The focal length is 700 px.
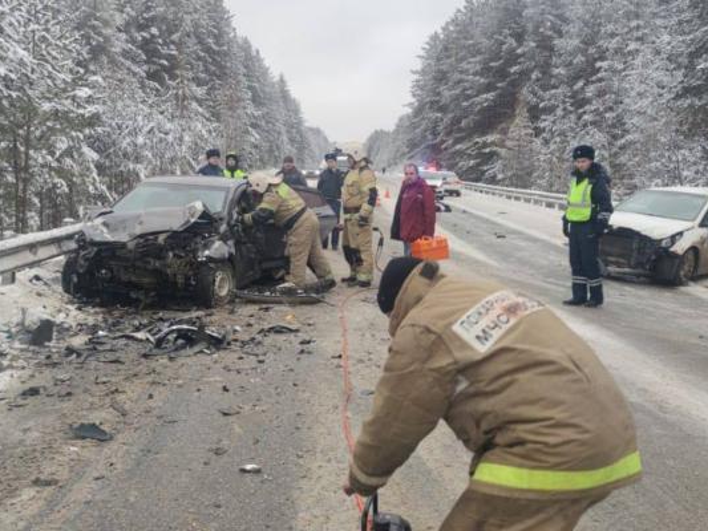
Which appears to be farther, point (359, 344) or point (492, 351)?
point (359, 344)

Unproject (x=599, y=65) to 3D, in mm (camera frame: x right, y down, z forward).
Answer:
(12427, -10109, 35574)

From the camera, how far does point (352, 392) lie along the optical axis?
5598 millimetres

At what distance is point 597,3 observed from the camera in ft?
131

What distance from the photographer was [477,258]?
1366 cm

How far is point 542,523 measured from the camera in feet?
6.58

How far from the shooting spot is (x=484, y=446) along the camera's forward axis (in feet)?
6.92

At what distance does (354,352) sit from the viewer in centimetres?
682

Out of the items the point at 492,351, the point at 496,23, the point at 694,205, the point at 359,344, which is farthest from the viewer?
the point at 496,23

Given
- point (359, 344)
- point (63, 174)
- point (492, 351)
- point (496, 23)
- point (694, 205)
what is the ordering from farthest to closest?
point (496, 23) > point (63, 174) > point (694, 205) > point (359, 344) > point (492, 351)

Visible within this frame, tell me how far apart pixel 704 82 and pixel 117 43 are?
27639 mm

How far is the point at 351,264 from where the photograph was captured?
10.8 metres

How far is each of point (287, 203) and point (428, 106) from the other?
2179 inches

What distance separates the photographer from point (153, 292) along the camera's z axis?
8.40 meters

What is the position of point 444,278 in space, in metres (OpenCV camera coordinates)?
(0.29, 0.04, 2.27)

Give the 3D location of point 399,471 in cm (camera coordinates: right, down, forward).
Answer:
(27, 122, 416)

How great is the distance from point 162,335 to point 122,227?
2.14m

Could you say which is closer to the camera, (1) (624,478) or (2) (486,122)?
(1) (624,478)

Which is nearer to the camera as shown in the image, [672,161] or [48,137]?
[48,137]

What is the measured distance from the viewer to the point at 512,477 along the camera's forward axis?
1973mm

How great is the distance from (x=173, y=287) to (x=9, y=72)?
6.50m

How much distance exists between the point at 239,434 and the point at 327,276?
17.9 feet

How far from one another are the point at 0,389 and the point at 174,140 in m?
18.3
